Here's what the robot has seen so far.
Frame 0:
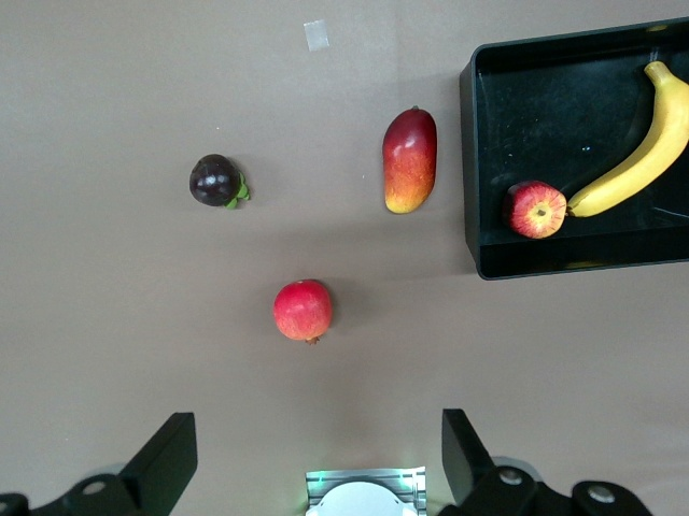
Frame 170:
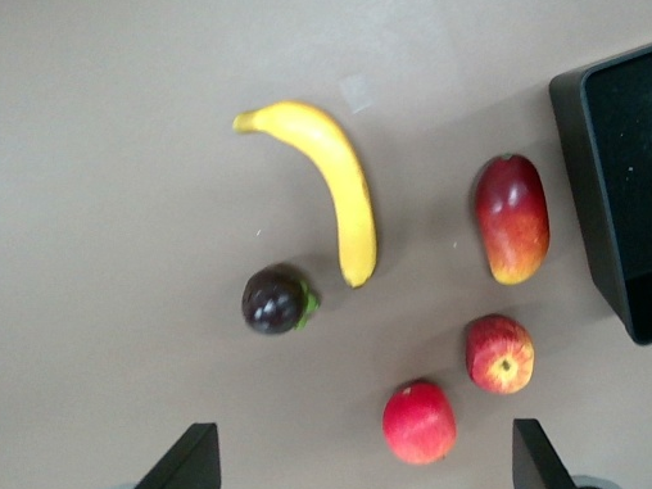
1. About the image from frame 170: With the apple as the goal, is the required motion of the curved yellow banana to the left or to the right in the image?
right
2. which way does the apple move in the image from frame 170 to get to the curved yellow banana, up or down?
up
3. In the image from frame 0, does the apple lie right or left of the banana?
left
